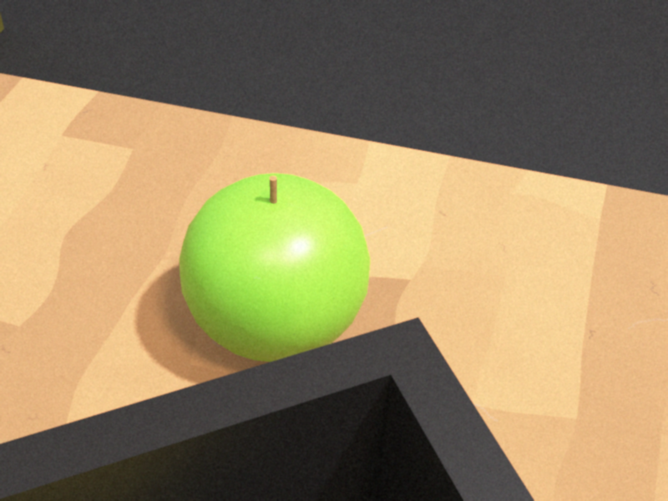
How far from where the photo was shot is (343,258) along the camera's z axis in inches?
13.50

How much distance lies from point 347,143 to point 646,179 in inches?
41.03

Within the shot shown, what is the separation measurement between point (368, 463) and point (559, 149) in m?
1.27

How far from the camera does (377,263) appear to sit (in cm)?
41.2

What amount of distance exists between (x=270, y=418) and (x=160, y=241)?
218 mm

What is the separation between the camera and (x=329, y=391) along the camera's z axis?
0.21m

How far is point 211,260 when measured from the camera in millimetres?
339

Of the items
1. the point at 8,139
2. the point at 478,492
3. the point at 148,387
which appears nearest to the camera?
the point at 478,492

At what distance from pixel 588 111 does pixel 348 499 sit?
1.36 metres

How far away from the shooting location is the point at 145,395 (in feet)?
1.19

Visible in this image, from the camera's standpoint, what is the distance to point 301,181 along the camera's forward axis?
357mm

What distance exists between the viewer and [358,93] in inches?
60.79

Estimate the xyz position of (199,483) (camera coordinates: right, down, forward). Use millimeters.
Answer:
(-28, 49, 217)

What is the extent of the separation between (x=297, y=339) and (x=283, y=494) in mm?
114

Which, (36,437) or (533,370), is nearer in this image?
(36,437)

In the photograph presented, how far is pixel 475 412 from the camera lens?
0.21 m

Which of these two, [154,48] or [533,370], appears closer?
[533,370]

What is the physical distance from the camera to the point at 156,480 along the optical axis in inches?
8.27

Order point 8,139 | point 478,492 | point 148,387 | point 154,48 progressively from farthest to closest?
point 154,48
point 8,139
point 148,387
point 478,492

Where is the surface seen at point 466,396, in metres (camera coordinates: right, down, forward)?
(0.027, 0.030, 0.214)

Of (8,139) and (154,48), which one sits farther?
(154,48)

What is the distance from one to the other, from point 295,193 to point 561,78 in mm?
1308

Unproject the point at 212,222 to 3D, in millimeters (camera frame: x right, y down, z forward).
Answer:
(-40, -9, 345)
